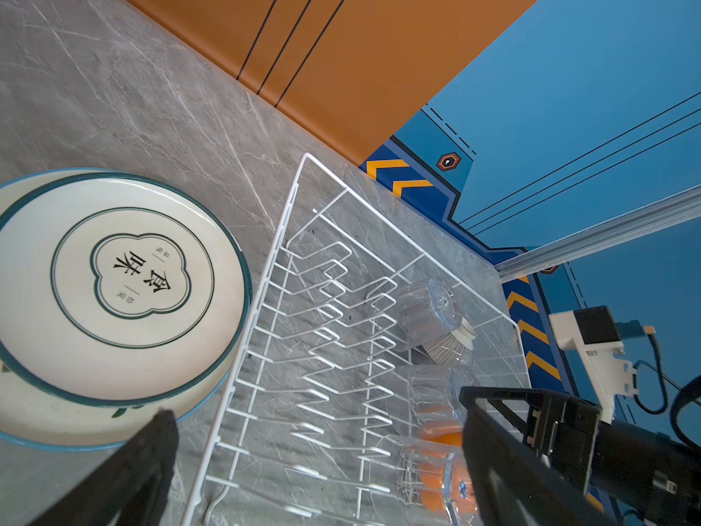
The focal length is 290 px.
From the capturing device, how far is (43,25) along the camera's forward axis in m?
0.28

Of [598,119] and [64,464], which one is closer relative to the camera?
[64,464]

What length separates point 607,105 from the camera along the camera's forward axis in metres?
0.54

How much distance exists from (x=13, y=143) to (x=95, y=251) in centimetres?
12.8

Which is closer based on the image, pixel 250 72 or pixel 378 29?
pixel 378 29

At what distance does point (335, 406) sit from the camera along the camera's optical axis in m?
0.36

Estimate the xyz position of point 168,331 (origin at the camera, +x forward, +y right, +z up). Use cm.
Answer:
(23.2, -15.2, -5.3)

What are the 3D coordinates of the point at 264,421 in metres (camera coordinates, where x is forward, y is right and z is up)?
(0.269, -0.081, -0.137)

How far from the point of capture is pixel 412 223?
0.66 meters

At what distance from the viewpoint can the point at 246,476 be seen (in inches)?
10.50

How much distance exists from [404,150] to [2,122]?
56.3 centimetres

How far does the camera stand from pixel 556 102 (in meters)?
0.53

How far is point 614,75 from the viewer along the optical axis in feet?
1.63

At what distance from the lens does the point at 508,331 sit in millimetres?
795

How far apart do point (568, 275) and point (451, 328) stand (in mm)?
637

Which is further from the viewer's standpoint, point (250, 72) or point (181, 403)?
point (250, 72)

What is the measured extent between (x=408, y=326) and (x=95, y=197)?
36.6 centimetres
